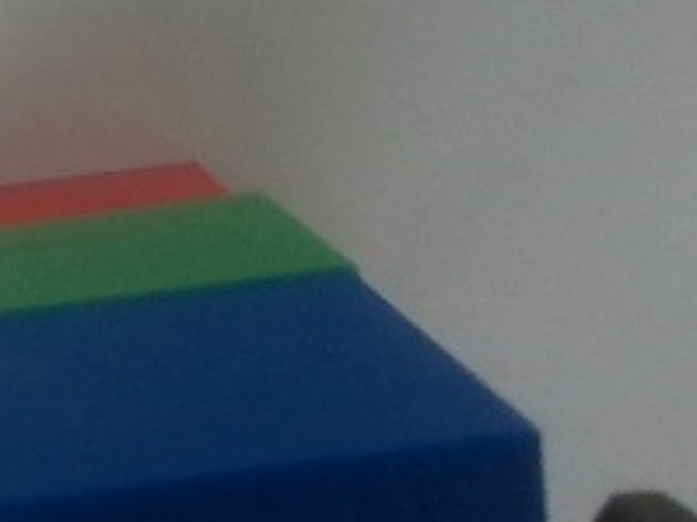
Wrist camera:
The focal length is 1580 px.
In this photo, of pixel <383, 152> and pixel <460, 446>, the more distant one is pixel <383, 152>.
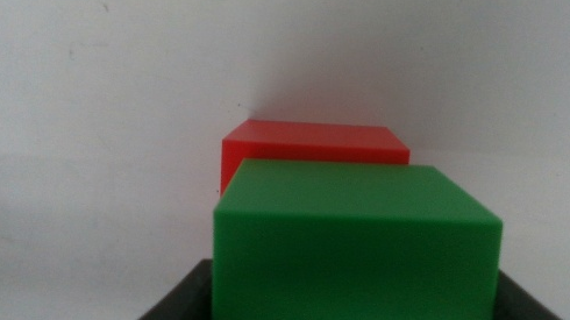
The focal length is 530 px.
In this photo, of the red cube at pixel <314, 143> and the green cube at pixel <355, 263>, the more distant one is the red cube.
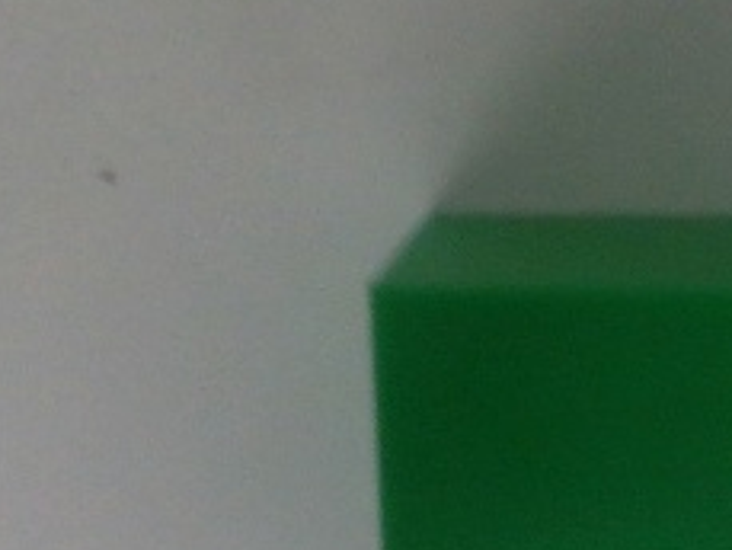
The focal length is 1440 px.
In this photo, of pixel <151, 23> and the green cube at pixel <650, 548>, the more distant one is pixel <151, 23>.
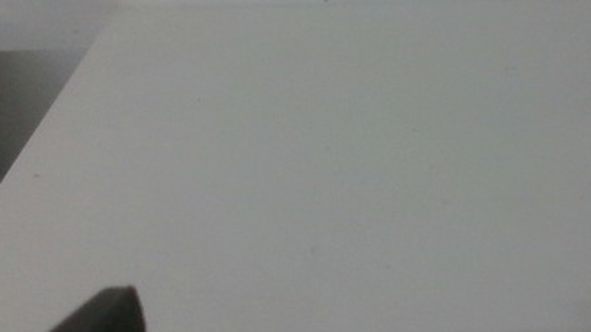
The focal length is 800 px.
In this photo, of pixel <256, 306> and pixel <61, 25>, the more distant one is pixel <61, 25>.
